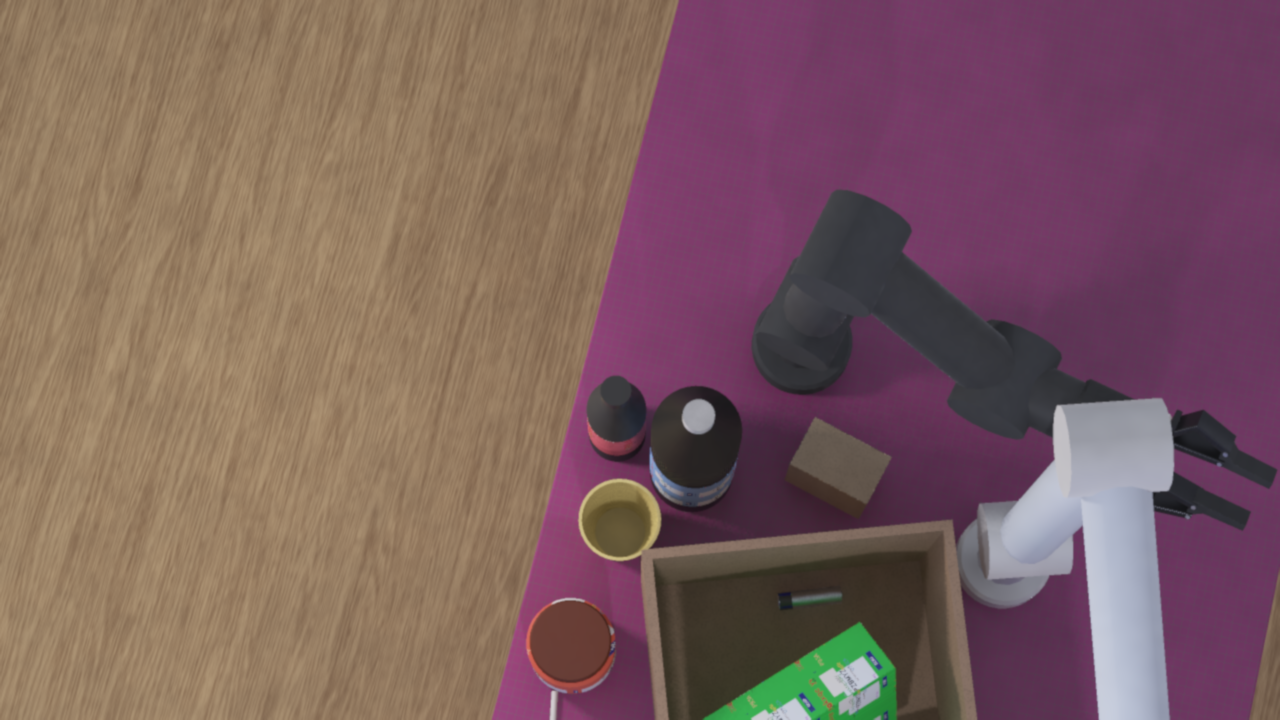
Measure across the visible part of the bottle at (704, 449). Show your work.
Real span ≈ 8.5 cm
Opposite edges: (650, 449), (739, 449)
Span in pixels = 739 − 650 = 89 px
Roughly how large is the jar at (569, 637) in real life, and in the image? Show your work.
Real span ≈ 9.4 cm
Opposite edges: (565, 599), (577, 692)
Span in pixels = √((577 − 565)² + (692 − 599)²) = 94 px
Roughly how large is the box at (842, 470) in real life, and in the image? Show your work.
Real span ≈ 8.6 cm
Opposite edges: (799, 448), (874, 487)
Span in pixels = √((874 − 799)² + (487 − 448)²) = 85 px
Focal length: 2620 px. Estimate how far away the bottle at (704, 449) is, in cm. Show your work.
Distance = focal length × real span / span in pixels = 2620 × 8.5 / 89 = 250.2 cm
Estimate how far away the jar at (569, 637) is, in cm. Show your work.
Distance = focal length × real span / span in pixels = 2620 × 9.4 / 94 = 262.0 cm
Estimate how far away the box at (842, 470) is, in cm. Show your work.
Distance = focal length × real span / span in pixels = 2620 × 8.6 / 85 = 265.1 cm
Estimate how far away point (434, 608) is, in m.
3.484
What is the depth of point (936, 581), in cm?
260.0
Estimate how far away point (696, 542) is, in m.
2.729
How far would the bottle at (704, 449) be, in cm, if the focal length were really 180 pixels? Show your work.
Distance = focal length × real span / span in pixels = 180 × 8.5 / 89 = 17.2 cm
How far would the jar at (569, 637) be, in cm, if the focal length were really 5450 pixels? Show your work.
Distance = focal length × real span / span in pixels = 5450 × 9.4 / 94 = 545.0 cm
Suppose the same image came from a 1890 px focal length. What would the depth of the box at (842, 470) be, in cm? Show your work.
Distance = focal length × real span / span in pixels = 1890 × 8.6 / 85 = 191.2 cm
